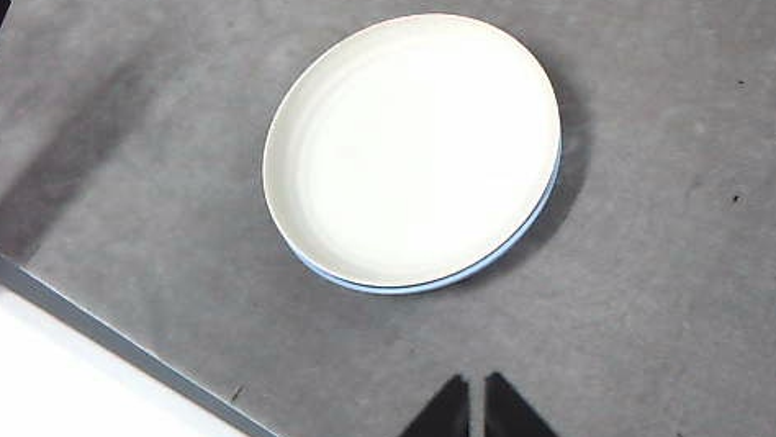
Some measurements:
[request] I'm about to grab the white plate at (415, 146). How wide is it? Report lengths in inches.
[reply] 7.9 in, roughly.
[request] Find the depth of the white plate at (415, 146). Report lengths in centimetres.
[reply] I'd say 50.8 cm.
